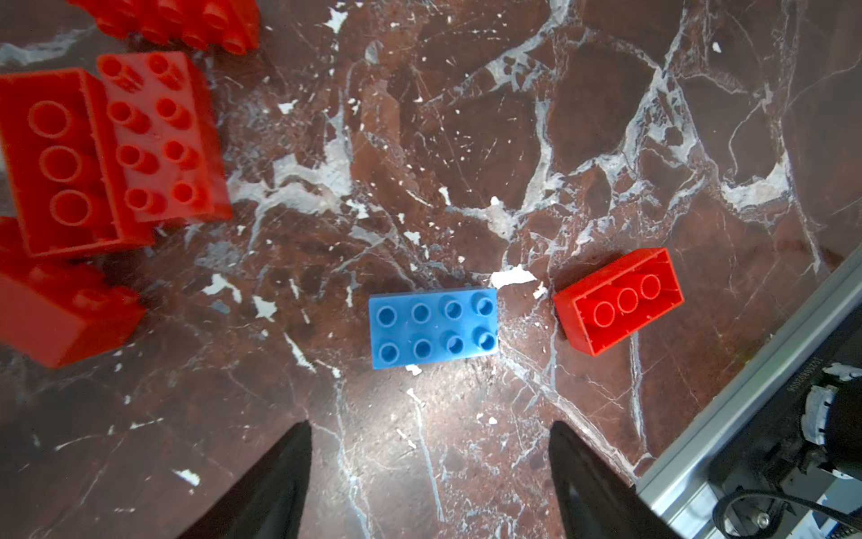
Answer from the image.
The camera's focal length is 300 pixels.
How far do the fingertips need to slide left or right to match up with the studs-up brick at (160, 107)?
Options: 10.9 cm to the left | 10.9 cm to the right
10.9 cm to the left

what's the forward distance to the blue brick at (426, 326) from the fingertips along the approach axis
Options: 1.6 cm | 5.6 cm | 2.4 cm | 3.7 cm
5.6 cm

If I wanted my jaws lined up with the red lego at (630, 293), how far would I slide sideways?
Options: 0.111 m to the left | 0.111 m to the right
0.111 m to the right

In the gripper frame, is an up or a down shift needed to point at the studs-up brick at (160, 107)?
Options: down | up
up

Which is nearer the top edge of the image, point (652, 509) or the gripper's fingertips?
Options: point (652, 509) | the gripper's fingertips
the gripper's fingertips

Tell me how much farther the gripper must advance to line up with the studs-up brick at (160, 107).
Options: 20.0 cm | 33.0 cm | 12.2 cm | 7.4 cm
7.4 cm

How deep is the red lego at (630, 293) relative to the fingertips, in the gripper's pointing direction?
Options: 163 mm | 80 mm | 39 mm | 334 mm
80 mm

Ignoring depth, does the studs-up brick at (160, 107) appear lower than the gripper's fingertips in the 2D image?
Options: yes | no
no

